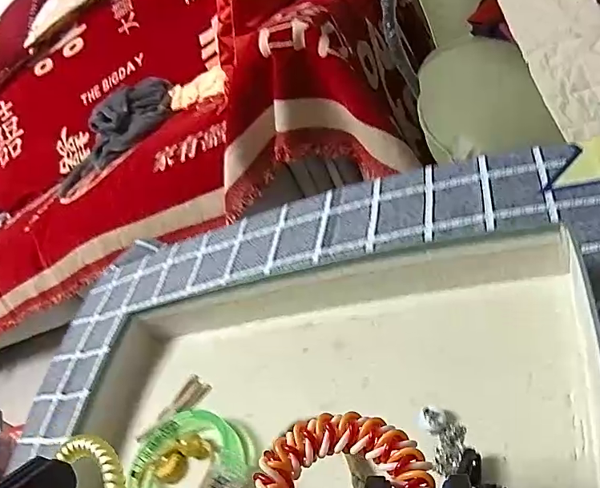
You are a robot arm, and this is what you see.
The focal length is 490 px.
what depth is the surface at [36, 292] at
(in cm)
137.0 centimeters
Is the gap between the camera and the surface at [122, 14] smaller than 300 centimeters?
yes
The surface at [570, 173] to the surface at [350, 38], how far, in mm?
692 millimeters
